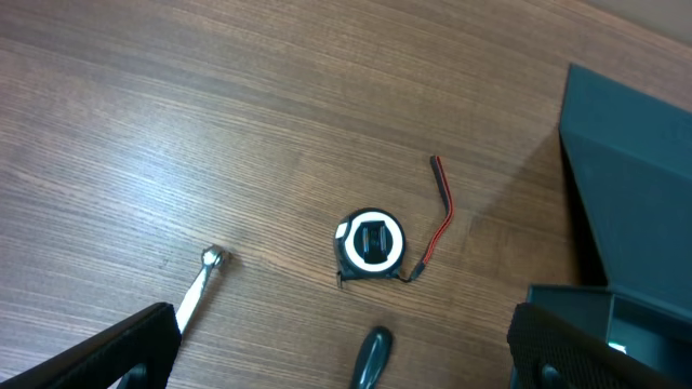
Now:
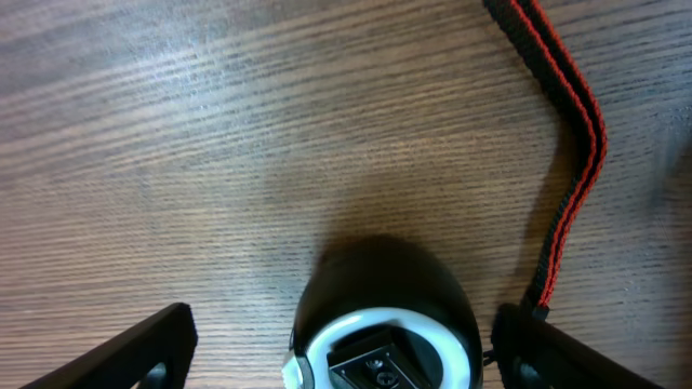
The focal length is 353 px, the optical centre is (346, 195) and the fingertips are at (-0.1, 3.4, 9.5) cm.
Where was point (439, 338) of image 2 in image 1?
[396, 229]
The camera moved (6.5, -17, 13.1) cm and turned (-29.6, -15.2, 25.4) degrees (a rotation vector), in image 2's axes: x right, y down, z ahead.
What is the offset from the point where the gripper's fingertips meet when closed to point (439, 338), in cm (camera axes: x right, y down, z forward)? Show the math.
In image 1: (396, 229)
Lens distortion: small
Corrected for the turn = (396, 229) rotated by (29.6, 15.2, -25.4) degrees = (474, -18)
Parallax in y = -18 - 338 = -356 px
Pixels from centre = -18 - 195 = -213 px
Depth = (focal length × move down - pixels from centre × move ahead) / parallax = (353 × (-17) - (-213) × 13.1) / (-356) = (-6001 - (-2790.3)) / (-356) = -3210.7 / (-356) = 9.0 cm
Right of the camera = (x - centre x) × depth / focal length = (439 - 346) × 9.0 / 353 = 2.4 cm
Down from the camera = (y - centre y) × depth / focal length = (338 - 195) × 9.0 / 353 = 3.6 cm
Offset = (right, down, depth) - fingertips = (2.4, 3.6, 9.0) - (-0.1, 3.4, 9.5) = (2.5, 0.2, -0.5) cm
Would the fingertips close on that exact spot? maybe
